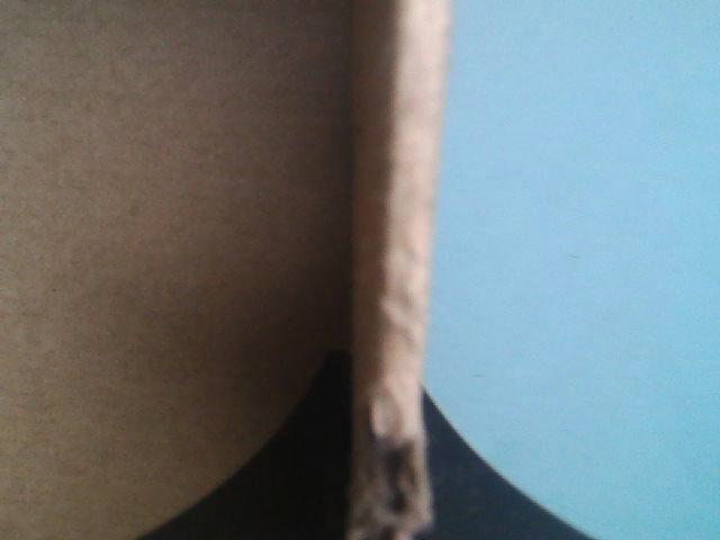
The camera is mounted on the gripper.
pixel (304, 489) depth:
7 cm.
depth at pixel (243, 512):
6 cm.
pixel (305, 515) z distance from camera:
6 cm.
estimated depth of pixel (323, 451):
8 cm.
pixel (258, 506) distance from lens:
7 cm.
